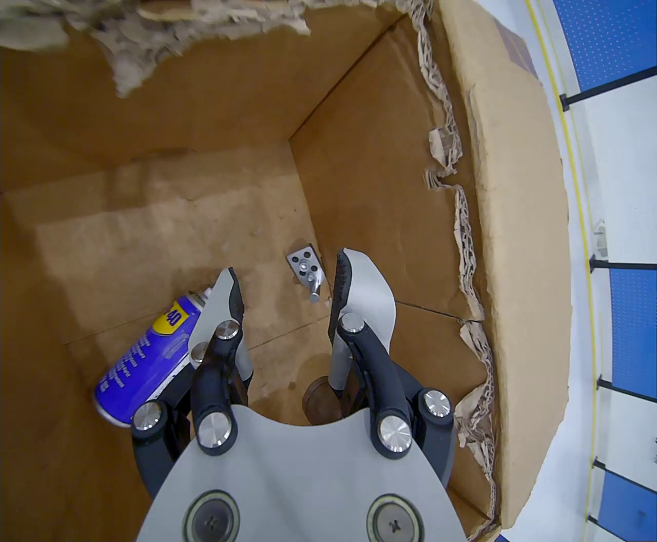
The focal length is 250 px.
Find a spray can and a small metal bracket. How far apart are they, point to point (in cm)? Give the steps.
Spray can: pixel (137, 379), depth ~ 15.6 cm
Small metal bracket: pixel (304, 262), depth ~ 22.6 cm
Gap in the image plane ~ 12.7 cm
Depth gap = 22.6 - 15.6 = 7.0 cm
Total distance = sqrt(gap in the image plane**2 + depth gap**2) = sqrt(12.7**2 + 7.0**2) = 14.5 cm
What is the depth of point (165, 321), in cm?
16.8
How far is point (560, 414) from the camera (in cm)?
17.1
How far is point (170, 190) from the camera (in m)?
0.190
